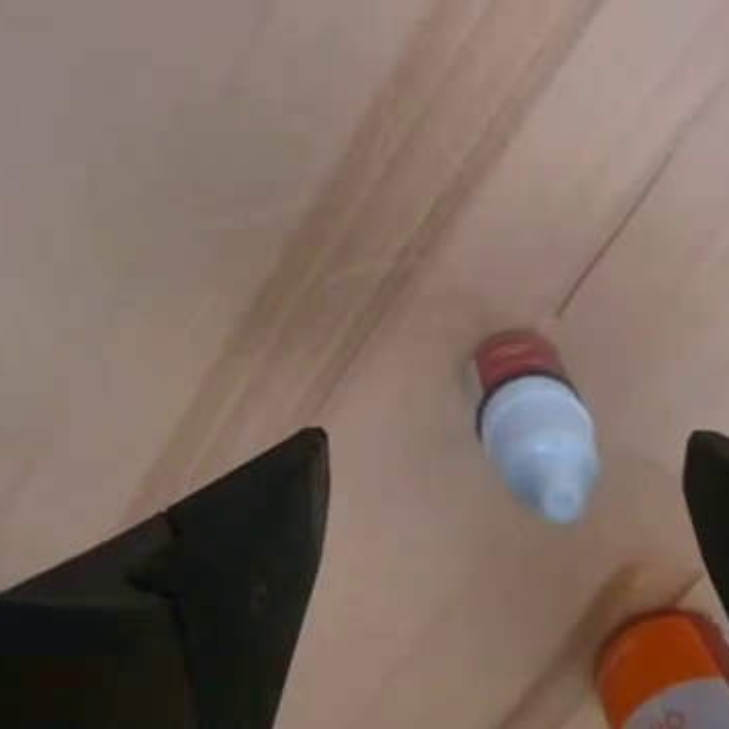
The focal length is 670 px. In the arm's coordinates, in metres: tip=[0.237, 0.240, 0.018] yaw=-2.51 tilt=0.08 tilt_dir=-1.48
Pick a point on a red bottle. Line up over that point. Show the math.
Red bottle: at (529, 422)
Going straight down, the gripper lands at: (511, 483)
Offset right in the image ≈ 0.002 m
Offset up in the image ≈ 0.011 m
Image right, in the arm's axes = (cos(yaw), sin(yaw)) = (cos(-2.51), sin(-2.51)) = (-0.807, -0.590)
Image up, in the arm's axes = (-sin(yaw), cos(yaw)) = (0.590, -0.807)
Move = offset right × image right + offset up × image up = 0.002 × (-0.807, -0.590) + 0.011 × (0.590, -0.807) = (0.005, -0.010) m
Target = tip + move = (0.237, 0.240) + (0.005, -0.010) = (0.242, 0.230) m
Distance to move = √(0.005² + (-0.010)²) = 0.011 m
Lined up already (within 0.02 m)? 0.011 < 0.02, so yes
